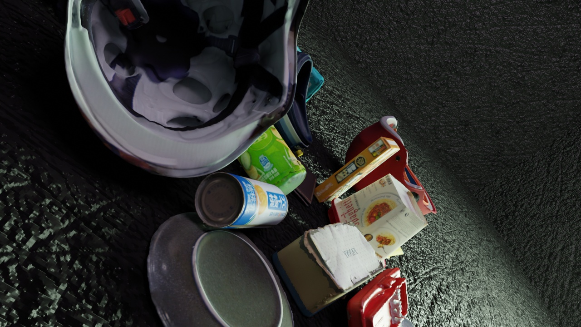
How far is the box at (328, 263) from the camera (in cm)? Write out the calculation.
Opposite edges: (287, 287), (365, 237)
True size ≈ 11.8 cm
Apparent size = √((365 - 287)² + (287 - 237)²) = 93 px
Focal length ≈ 420 px
Distance from the camera = focal length × true size / apparent size = 420 × 11.8 / 93 = 53.3 cm
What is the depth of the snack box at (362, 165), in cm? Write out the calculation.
Opposite edges: (317, 199), (393, 140)
True size ≈ 16.5 cm
Apparent size = √((393 - 317)² + (199 - 140)²) = 96 px
Distance from the camera = focal length × true size / apparent size = 420 × 16.5 / 96 = 72.2 cm
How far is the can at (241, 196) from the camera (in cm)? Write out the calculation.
Opposite edges: (194, 199), (288, 203)
True size ≈ 10.2 cm
Apparent size = √((288 - 194)² + (203 - 199)²) = 94 px
Distance from the camera = focal length × true size / apparent size = 420 × 10.2 / 94 = 45.6 cm
